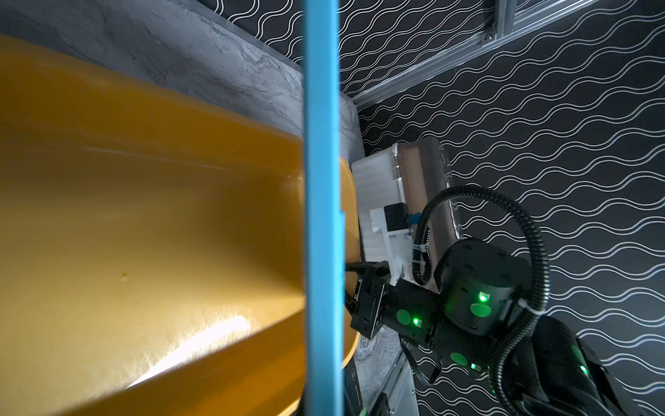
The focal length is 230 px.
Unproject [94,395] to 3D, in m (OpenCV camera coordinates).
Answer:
(-0.184, 0.147, 0.183)

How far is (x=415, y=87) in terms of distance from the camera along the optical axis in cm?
66.7

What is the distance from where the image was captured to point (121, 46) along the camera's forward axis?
22.2 centimetres

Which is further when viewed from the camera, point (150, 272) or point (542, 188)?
point (542, 188)

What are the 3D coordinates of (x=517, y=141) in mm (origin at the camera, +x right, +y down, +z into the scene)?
(450, -125, 550)

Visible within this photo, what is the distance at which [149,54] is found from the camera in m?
0.241

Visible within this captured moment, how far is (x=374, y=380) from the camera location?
524 mm

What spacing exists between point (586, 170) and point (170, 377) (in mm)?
776

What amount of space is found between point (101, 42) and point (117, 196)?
132 mm

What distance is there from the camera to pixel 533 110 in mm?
533

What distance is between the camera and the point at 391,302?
28.5cm

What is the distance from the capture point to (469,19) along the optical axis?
1.617 feet

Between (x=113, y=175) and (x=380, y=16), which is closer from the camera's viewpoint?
(x=113, y=175)

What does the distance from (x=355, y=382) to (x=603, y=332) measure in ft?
1.682

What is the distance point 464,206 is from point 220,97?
1.934 feet

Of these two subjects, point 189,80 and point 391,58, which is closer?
point 189,80

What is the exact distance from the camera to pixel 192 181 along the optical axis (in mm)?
262

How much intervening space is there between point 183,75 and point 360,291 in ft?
1.068

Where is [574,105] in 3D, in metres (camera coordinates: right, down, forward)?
(0.531, -0.185, 0.496)

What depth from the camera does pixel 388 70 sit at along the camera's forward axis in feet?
2.006

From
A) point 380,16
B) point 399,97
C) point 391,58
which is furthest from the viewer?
point 399,97

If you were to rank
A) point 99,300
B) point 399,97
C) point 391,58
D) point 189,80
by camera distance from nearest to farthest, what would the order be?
point 99,300 → point 189,80 → point 391,58 → point 399,97

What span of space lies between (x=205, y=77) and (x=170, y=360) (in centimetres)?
30.3
